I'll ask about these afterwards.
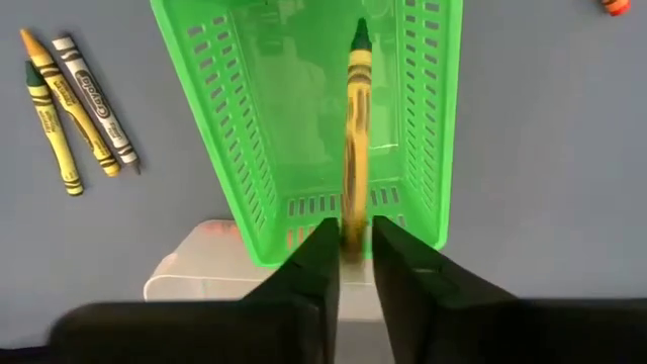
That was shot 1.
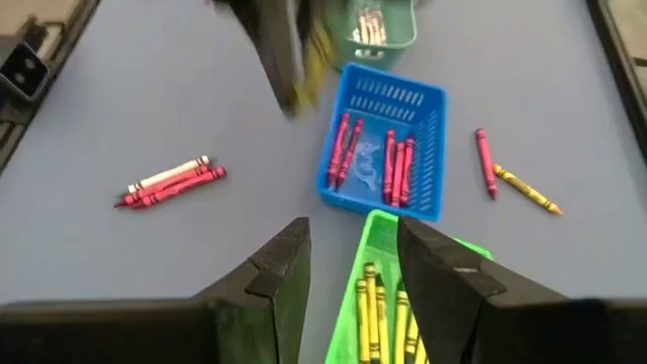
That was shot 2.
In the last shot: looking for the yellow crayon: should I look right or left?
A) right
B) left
A
